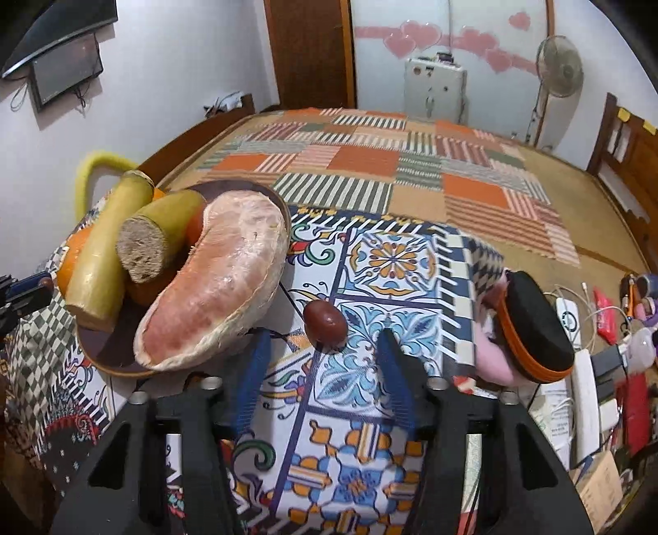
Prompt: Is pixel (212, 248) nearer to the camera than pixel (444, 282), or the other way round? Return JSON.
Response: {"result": "pixel (212, 248)"}

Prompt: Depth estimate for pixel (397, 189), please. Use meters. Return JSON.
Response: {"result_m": 0.546}

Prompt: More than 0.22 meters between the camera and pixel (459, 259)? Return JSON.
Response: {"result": false}

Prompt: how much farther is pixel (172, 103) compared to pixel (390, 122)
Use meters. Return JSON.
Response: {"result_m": 0.310}

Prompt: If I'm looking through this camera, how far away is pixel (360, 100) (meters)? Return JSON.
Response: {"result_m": 1.621}

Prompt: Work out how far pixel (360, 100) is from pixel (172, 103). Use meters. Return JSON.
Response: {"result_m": 1.372}

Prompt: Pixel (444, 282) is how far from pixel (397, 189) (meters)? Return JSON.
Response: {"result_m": 0.453}

